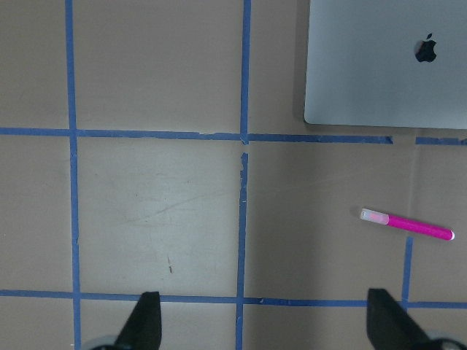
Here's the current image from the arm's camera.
Question: From the wrist camera view, is the pen at <406, 224> on the gripper's left side? (yes/no)
Answer: No

Question: How far does the TCP still need to travel forward to reach the level of the pen at <406, 224> in inches? Round it.
Answer: 12 inches

